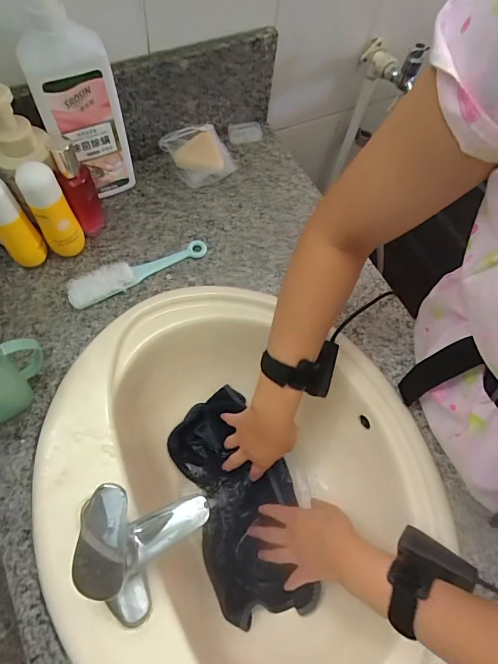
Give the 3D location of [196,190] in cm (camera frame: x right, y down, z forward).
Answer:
(-8.6, -22.9, 63.9)

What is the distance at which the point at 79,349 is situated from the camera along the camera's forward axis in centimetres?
52.3

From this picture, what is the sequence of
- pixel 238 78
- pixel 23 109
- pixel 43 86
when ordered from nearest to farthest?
pixel 43 86 → pixel 23 109 → pixel 238 78

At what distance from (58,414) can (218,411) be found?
0.746 ft

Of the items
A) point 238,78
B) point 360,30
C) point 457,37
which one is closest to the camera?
point 457,37

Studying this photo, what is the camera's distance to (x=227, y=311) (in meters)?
0.56

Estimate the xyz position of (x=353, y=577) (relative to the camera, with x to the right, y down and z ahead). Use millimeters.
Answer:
(103, 241, 403)

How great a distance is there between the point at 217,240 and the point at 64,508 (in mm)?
408

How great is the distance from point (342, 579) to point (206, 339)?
32.3 centimetres

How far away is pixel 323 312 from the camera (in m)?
0.43

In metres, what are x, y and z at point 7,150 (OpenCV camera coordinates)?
(-0.291, -0.218, 0.465)

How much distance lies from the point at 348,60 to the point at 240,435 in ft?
2.29

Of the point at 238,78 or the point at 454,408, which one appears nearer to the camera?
the point at 454,408

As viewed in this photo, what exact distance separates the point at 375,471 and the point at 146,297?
389mm

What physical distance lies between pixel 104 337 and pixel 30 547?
25.0 centimetres

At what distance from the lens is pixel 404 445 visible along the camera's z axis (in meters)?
0.53

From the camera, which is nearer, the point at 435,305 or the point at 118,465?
the point at 118,465

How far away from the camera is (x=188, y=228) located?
0.61 meters

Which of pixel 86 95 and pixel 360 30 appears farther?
pixel 360 30

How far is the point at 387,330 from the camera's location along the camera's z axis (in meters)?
0.58

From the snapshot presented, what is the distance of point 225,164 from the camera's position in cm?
65.4

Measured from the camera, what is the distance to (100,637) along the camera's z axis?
0.39m

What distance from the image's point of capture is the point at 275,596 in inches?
20.90
